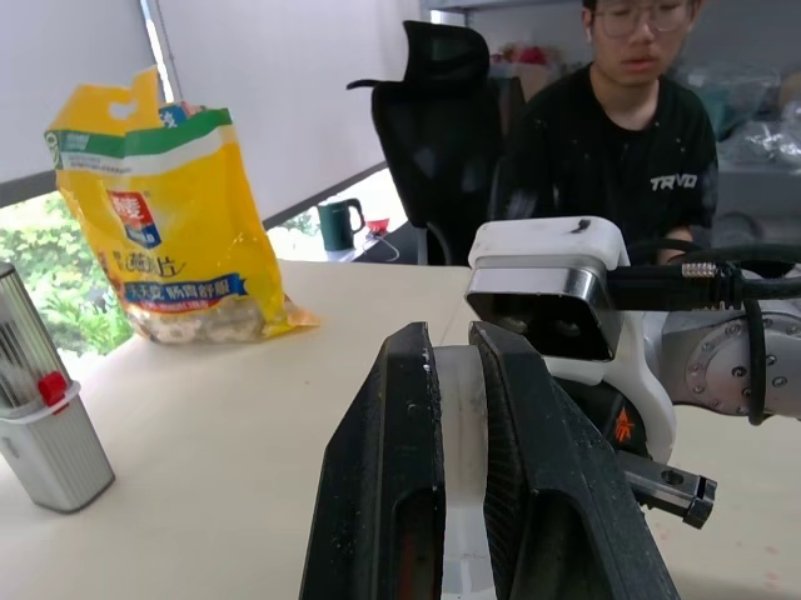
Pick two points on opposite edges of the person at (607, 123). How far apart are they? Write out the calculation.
True span ~ 37.8 cm
Edges: (521, 123), (711, 123)
Apparent span = 711 - 521 = 190 px
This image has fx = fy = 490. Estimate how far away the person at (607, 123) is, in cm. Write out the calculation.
Depth = focal length * true span / apparent span = 490 * 37.8 / 190 = 97.5 cm
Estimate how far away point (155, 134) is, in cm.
46.5
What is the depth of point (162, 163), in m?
0.474
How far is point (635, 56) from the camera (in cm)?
82.1
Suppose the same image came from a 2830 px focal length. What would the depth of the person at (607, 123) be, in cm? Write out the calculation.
Depth = focal length * true span / apparent span = 2830 * 37.8 / 190 = 563.0 cm
